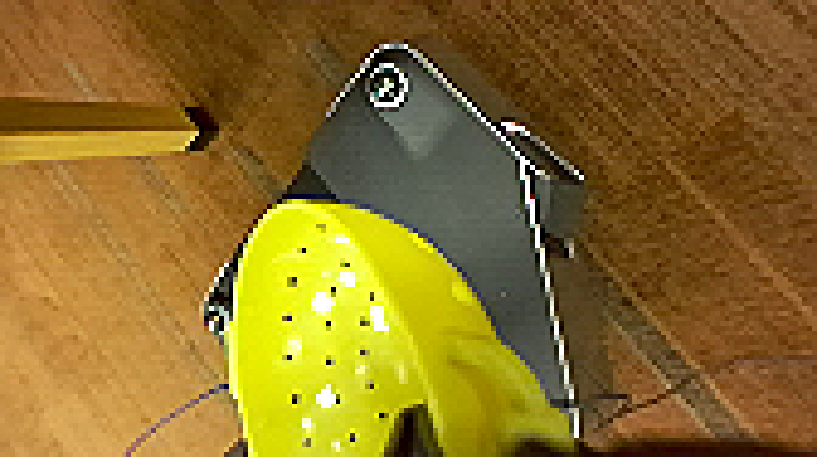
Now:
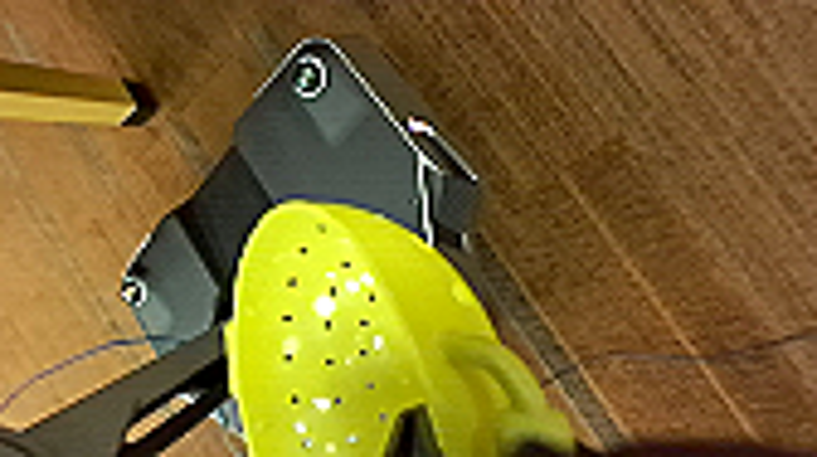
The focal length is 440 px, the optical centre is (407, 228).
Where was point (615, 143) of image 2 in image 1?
[731, 121]
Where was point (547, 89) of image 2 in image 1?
[643, 69]
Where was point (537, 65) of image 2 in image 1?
[629, 44]
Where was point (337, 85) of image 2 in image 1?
[420, 91]
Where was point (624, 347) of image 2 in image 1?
[756, 350]
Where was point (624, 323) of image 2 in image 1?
[754, 322]
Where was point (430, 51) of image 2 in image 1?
[501, 41]
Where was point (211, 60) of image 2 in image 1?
[268, 78]
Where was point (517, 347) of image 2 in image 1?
[624, 353]
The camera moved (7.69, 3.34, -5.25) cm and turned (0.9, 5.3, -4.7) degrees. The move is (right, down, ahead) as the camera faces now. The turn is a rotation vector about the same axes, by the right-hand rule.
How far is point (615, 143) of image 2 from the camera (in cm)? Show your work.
Same point in image 1: (731, 121)
Lens distortion: small
Without the rotation = (731, 121) rotated by (-0.9, -5.3, 4.7) degrees = (678, 158)
Parallax in x = 678 - 615 = 63 px
Pixels from centre = 678 - 407 = 271 px
Depth = (focal length × move right - pixels from centre × move ahead) / parallax = (440 × 7.69 - 271 × (-5.25)) / 63 = (3383.6 - (-1422.75)) / 63 = 4806.35 / 63 = 76.3 cm
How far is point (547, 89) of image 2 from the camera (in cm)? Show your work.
Same point in image 1: (643, 69)
Lens distortion: small
Without the rotation = (643, 69) rotated by (-0.9, -5.3, 4.7) degrees = (603, 101)
Parallax in x = 603 - 547 = 56 px
Pixels from centre = 603 - 407 = 196 px
Depth = (focal length × move right - pixels from centre × move ahead) / parallax = (440 × 7.69 - 196 × (-5.25)) / 56 = (3383.6 - (-1029)) / 56 = 4412.6 / 56 = 78.8 cm
